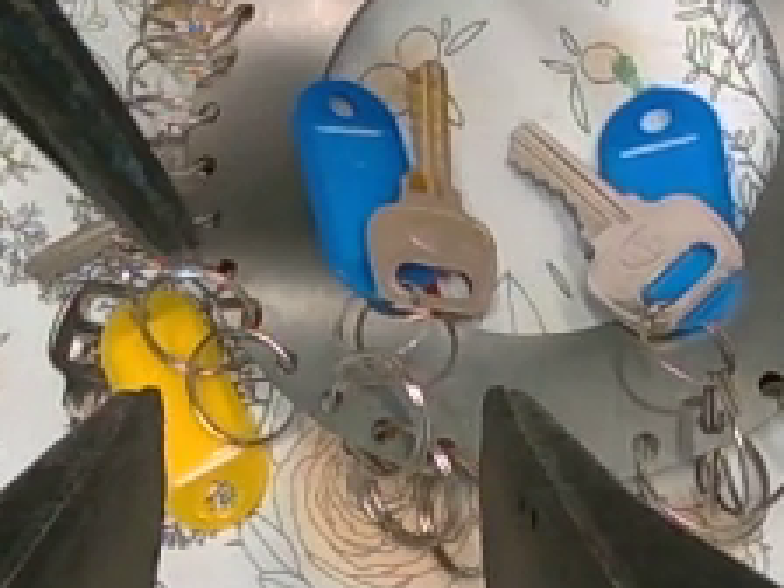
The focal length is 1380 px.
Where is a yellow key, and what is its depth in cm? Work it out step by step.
Pixel: (215, 481)
Opposite edges: (141, 316), (239, 522)
Apparent span = sqrt((239 - 141)^2 + (522 - 316)^2) = 228 px
True span: about 4.4 cm
Depth = focal length * true span / apparent span = 1380 * 4.4 / 228 = 26.6 cm
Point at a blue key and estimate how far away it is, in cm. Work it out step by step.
Pixel: (348, 131)
Opposite edges: (311, 197), (403, 177)
Apparent span = sqrt((403 - 311)^2 + (197 - 177)^2) = 94 px
True span: about 1.8 cm
Depth = focal length * true span / apparent span = 1380 * 1.8 / 94 = 26.4 cm
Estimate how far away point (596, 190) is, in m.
0.251
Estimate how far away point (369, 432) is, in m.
0.246
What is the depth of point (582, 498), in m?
0.108
